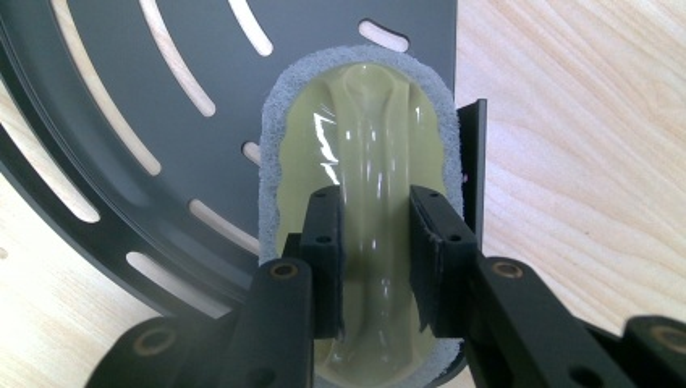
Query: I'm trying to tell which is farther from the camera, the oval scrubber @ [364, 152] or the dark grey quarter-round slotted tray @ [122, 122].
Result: the dark grey quarter-round slotted tray
